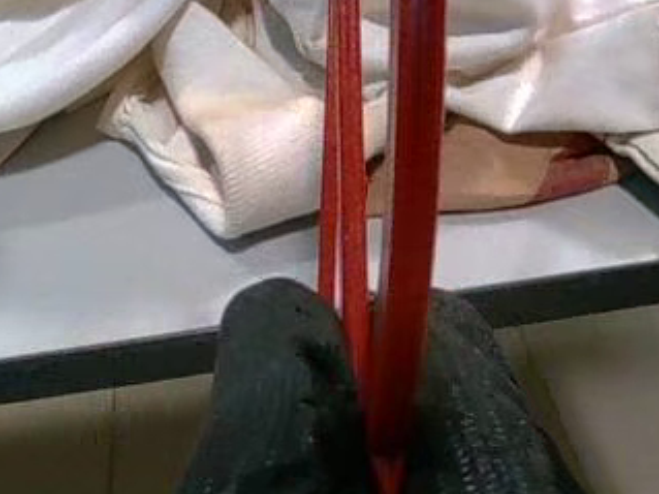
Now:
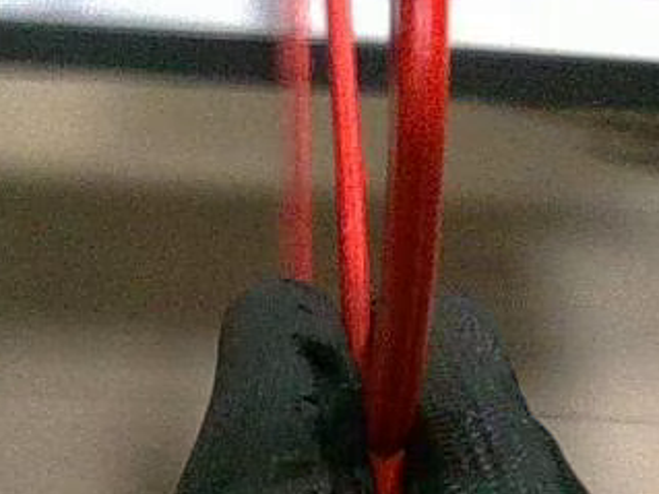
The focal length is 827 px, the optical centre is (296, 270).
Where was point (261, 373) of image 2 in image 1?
on the gripper
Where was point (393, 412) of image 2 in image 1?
on the gripper
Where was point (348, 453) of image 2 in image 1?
on the gripper
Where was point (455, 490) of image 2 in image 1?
on the gripper
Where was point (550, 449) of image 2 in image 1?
on the gripper
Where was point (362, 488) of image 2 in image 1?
on the gripper
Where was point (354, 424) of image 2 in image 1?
on the gripper
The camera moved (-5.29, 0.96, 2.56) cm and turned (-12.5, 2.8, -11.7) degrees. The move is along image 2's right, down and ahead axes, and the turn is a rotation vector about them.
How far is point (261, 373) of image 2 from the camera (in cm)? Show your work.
Same point in image 1: it moves with the camera, so can't triangulate
Depth ≈ 7.0 cm
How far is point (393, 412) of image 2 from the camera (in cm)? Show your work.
Same point in image 1: it moves with the camera, so can't triangulate
Depth ≈ 6.7 cm
